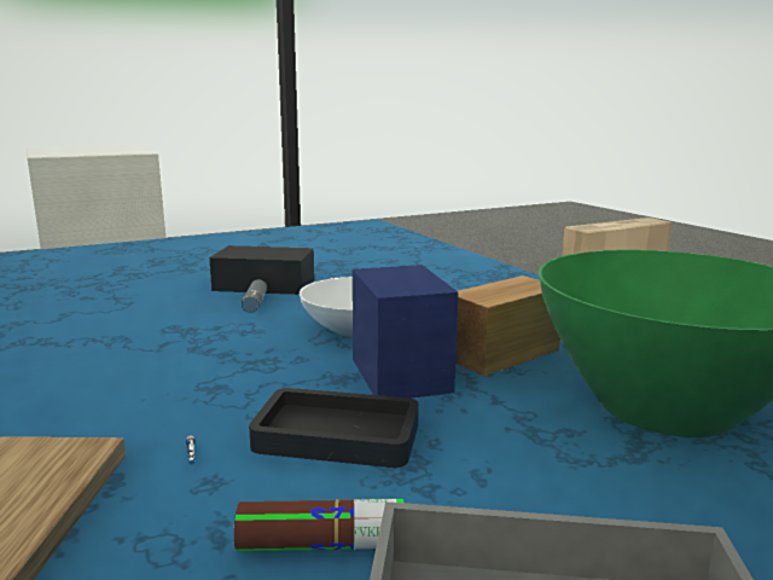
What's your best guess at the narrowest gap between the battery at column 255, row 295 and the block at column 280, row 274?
0.4 centimetres
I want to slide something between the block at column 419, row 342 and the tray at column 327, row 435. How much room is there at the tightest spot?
1.7 centimetres
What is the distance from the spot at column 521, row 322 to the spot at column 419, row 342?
8.4 centimetres
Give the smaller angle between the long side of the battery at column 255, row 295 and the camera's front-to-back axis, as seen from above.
3°
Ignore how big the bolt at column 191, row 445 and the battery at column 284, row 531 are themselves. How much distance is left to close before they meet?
5.9 centimetres
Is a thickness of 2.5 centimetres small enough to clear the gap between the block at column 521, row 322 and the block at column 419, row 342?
no
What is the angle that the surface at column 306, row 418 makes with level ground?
0°
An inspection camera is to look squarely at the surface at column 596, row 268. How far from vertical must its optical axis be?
72°
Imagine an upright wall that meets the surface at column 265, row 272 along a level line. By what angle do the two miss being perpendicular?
90°
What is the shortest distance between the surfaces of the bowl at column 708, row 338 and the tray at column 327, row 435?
8.6 centimetres
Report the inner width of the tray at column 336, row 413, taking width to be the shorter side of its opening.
4.0 centimetres
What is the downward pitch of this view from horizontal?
17°
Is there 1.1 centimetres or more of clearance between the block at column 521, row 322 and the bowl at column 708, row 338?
yes
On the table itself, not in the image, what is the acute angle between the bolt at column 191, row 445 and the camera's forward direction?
18°
